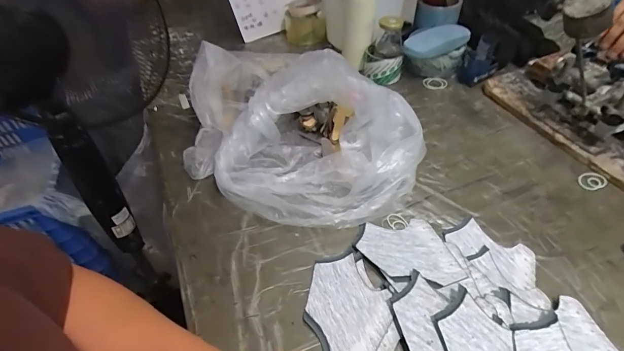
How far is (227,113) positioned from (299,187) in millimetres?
183

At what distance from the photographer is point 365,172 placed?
51.7 cm

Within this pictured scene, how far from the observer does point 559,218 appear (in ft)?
1.64

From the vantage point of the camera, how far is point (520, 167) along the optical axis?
57.4 centimetres

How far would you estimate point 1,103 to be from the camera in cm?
44.4

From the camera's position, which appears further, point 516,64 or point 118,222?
point 516,64

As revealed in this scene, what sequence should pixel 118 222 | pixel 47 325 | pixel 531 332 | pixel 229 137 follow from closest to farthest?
pixel 47 325 → pixel 531 332 → pixel 229 137 → pixel 118 222

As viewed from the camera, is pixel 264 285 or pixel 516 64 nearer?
pixel 264 285

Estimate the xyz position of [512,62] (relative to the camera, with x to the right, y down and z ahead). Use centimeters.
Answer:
(43.8, -24.6, 77.3)

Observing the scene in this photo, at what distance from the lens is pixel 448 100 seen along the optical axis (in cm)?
71.8

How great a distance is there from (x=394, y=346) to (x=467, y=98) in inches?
20.95

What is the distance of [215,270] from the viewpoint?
457mm

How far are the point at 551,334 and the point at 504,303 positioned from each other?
5.0 centimetres

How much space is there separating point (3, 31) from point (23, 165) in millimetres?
1099

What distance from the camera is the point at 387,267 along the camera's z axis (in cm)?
44.7

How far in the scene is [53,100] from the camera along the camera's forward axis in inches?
20.84

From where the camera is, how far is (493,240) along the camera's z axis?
0.48 m

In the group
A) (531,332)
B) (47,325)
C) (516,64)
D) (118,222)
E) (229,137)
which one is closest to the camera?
(47,325)

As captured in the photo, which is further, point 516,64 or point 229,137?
point 516,64

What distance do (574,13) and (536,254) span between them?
0.30 m

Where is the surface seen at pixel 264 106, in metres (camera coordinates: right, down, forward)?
(-0.075, -0.108, 0.552)

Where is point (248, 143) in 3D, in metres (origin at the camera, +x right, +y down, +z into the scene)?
(-0.100, -0.050, 0.554)
